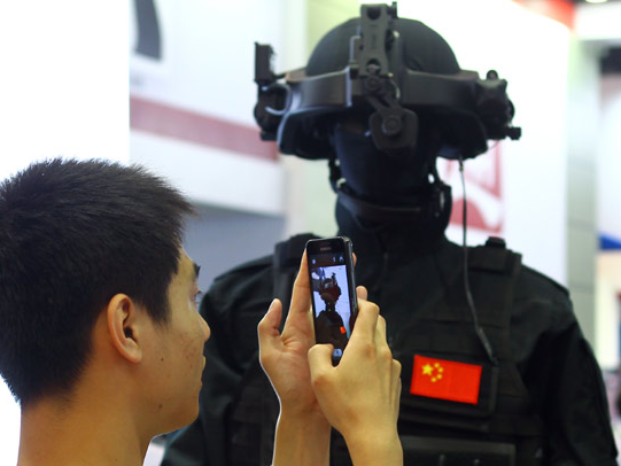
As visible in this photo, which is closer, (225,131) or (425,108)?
(425,108)

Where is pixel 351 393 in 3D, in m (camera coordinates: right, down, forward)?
(0.05, 0.20, 1.11)

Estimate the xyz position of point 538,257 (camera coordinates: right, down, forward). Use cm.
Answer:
(114, 12, 449)

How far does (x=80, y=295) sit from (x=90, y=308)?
0.02m

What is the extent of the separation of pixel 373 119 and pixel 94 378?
0.80 meters

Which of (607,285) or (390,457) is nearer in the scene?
(390,457)

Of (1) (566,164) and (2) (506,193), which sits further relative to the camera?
(1) (566,164)

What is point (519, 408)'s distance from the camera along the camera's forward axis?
5.44ft

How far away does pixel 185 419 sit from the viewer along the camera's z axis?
1.15m

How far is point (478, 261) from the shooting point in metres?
1.80

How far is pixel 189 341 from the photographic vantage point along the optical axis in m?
1.14

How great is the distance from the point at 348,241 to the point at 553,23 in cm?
399

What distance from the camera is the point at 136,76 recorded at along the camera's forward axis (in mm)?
3600

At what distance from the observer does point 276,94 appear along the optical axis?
1.90 metres

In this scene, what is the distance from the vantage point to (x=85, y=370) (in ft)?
3.46

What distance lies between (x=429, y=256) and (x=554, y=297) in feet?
0.85

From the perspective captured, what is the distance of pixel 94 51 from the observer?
59.0 inches

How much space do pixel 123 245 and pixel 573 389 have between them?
37.5 inches

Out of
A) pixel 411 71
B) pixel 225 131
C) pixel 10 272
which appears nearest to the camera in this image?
pixel 10 272

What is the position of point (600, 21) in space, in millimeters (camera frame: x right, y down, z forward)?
(1981, -1445, 6148)

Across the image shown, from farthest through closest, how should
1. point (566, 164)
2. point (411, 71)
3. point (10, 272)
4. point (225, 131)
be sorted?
point (566, 164), point (225, 131), point (411, 71), point (10, 272)

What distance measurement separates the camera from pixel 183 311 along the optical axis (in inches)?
45.1

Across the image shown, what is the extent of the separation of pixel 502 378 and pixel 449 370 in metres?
0.10
